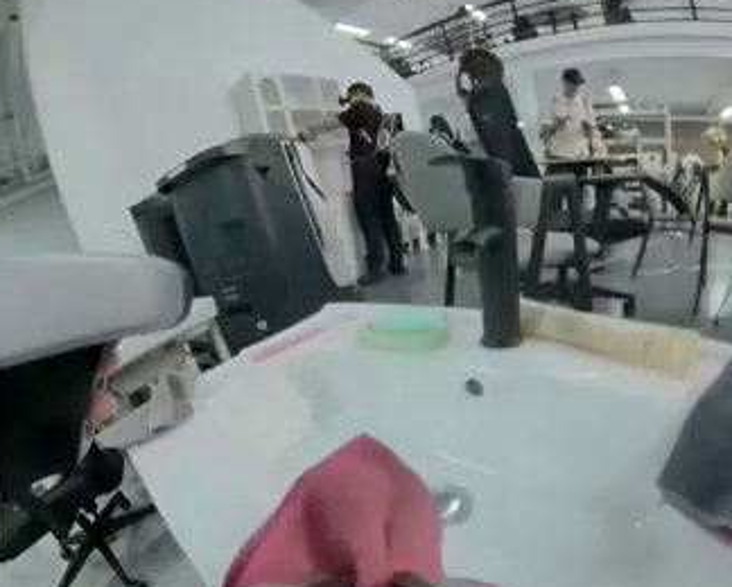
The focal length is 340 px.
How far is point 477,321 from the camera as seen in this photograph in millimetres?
397

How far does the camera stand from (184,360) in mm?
1040

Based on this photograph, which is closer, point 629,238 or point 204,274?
point 629,238

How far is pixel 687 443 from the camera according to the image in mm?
164

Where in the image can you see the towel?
(344, 515)

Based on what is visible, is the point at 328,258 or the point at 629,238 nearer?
the point at 629,238

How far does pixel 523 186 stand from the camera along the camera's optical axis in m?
0.767

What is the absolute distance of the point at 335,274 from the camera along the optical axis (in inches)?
70.06

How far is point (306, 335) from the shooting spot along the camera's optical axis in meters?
0.502

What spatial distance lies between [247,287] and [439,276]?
1.564 m

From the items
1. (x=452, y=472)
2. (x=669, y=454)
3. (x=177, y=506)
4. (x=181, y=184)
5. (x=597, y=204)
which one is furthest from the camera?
(x=181, y=184)

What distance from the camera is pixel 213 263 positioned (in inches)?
60.50

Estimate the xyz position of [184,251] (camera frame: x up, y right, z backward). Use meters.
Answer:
(0.261, -0.957, -1.765)

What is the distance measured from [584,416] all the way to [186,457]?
1.165 feet

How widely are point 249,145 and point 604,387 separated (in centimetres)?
151.0

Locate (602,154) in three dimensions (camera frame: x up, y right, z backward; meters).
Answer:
(1.094, 1.627, -2.197)

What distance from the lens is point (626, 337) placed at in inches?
10.33

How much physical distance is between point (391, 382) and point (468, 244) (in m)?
0.190
